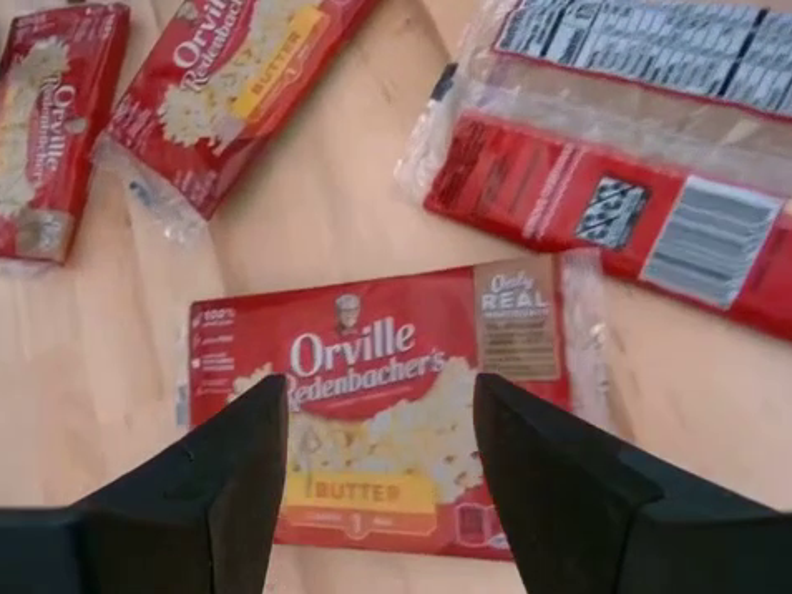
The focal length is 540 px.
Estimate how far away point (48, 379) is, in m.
0.295
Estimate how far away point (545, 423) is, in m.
0.082
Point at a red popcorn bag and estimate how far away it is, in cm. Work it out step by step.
Pixel: (379, 345)
Edges: (389, 279), (415, 552)
Size in the image = √((415 − 389)² + (552 − 279)²) = 274 px
True size ≈ 10.0 cm
Depth = focal length × true size / size in the image = 540 × 10.0 / 274 = 19.7 cm
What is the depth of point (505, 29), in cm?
21.6
